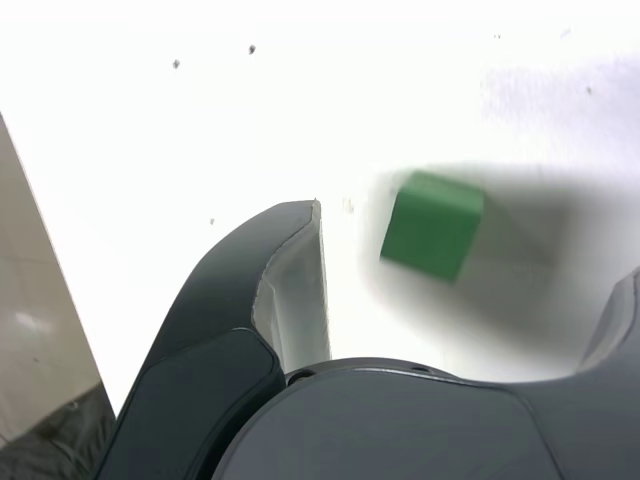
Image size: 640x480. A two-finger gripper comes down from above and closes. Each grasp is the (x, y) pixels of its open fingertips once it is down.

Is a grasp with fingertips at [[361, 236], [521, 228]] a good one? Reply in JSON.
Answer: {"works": true}

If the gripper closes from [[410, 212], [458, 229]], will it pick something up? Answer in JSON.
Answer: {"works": false, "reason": "too_narrow"}

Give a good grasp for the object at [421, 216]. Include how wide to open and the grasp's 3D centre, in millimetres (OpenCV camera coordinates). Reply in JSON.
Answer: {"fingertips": [[379, 204], [493, 238]], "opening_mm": 64, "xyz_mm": [66, -11, 219]}

